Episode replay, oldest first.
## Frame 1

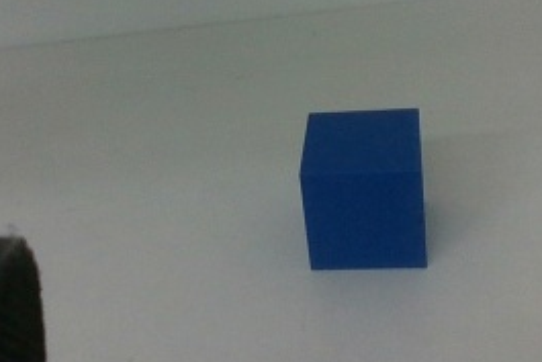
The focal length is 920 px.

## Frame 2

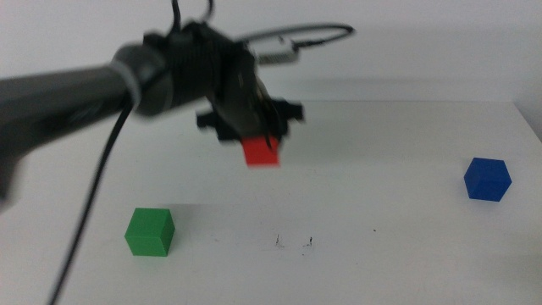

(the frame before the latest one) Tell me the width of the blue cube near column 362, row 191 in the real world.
5 cm

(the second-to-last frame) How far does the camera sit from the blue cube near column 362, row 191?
37 cm

